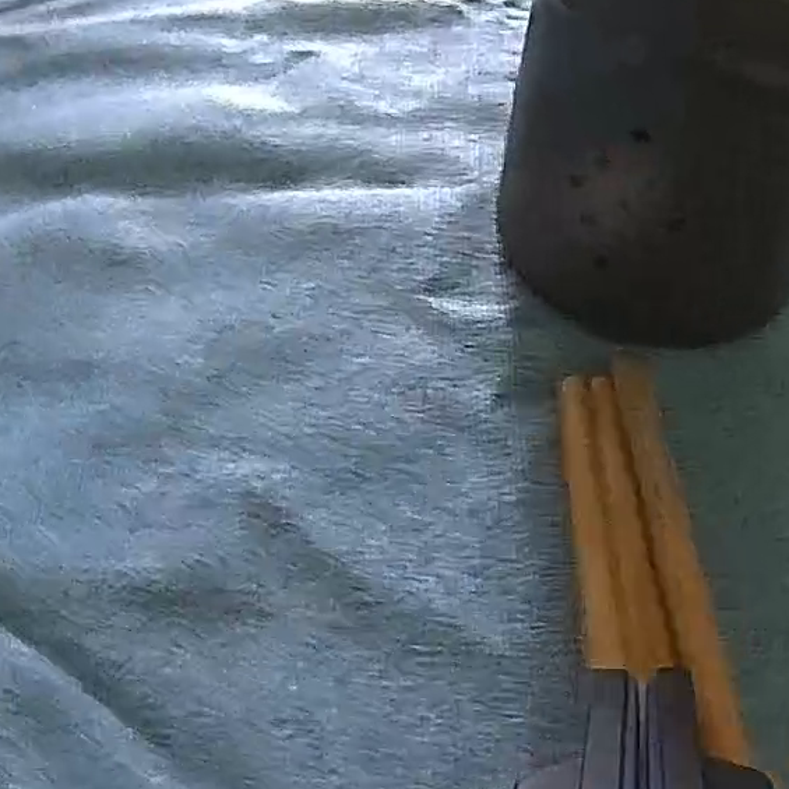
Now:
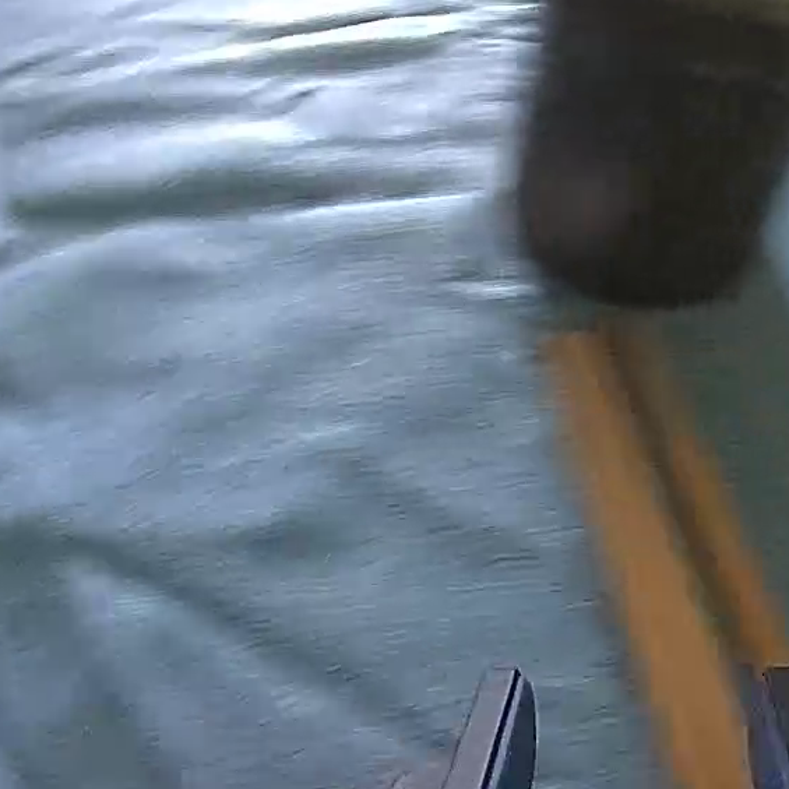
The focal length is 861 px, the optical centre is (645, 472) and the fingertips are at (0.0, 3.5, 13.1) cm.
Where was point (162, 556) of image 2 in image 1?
[45, 601]
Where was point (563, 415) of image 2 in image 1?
[526, 473]
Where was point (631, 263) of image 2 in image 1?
[638, 288]
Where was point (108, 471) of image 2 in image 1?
[2, 489]
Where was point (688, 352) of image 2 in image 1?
[694, 406]
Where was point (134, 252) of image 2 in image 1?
[80, 226]
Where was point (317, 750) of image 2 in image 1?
out of view
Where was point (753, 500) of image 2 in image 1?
[747, 600]
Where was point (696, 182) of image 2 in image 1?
[724, 195]
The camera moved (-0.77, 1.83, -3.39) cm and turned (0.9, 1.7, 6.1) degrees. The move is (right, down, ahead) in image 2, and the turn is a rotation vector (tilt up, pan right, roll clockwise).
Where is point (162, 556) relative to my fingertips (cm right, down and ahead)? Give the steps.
Match in image 1: (45, 601)
Lens distortion: too large to triangulate
Depth by eye ≈ 15.4 cm
Right of the camera ≈ -9.8 cm
Down from the camera ≈ 1.7 cm
From the fingertips = (right, down, depth) - fingertips = (-9.8, 1.7, 15.4) - (0.0, 3.5, 13.1) = (-9.8, -1.8, 2.3) cm
Between the fingers? no
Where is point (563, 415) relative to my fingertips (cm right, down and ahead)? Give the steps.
Match in image 1: (526, 473)
Lens distortion: small
Without the rotation = (526, 473) rotated by (-0.9, -1.7, -6.1) degrees = (501, 501)
Parallax in y = 501 - 415 = 86 px
Pixels from centre = 501 - 472 = 29 px
Depth = (focal length * move down - pixels from centre * move ahead) / parallax = (861 * 1.83 - 29 * (-3.39)) / 86 = (1575.63 - (-98.31)) / 86 = 1673.94 / 86 = 19.5 cm
Right of the camera = (x - centre x) * depth / focal length = (563 - 645) * 19.5 / 861 = -1.9 cm
Down from the camera = (y - centre y) * depth / focal length = (415 - 472) * 19.5 / 861 = -1.3 cm
From the fingertips = (right, down, depth) - fingertips = (-1.9, -1.3, 19.5) - (0.0, 3.5, 13.1) = (-1.9, -4.8, 6.4) cm
Between the fingers? no
